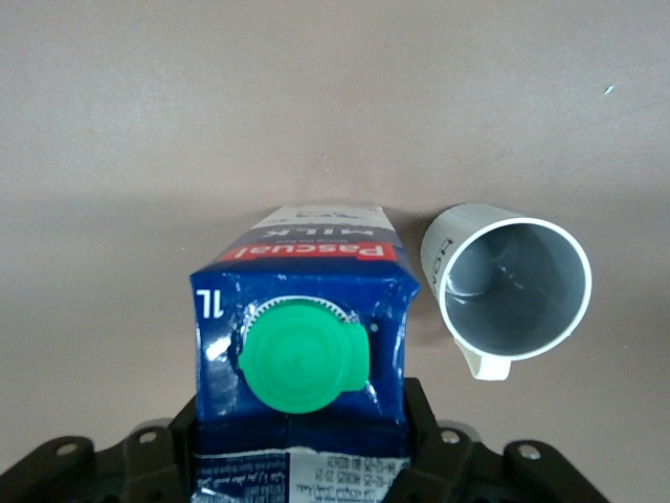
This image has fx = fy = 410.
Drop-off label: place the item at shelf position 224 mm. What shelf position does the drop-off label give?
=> The label gives a shelf position of 224 mm.
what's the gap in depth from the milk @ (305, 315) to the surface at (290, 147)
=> The surface at (290, 147) is farther from the camera than the milk @ (305, 315) by 194mm.
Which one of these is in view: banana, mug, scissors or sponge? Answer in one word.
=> Mug
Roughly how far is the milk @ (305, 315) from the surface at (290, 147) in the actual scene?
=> Between the milk @ (305, 315) and the surface at (290, 147), the distance is 218mm.
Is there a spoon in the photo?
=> No, there is no spoon in the photo.
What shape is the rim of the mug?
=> Round, like a circle
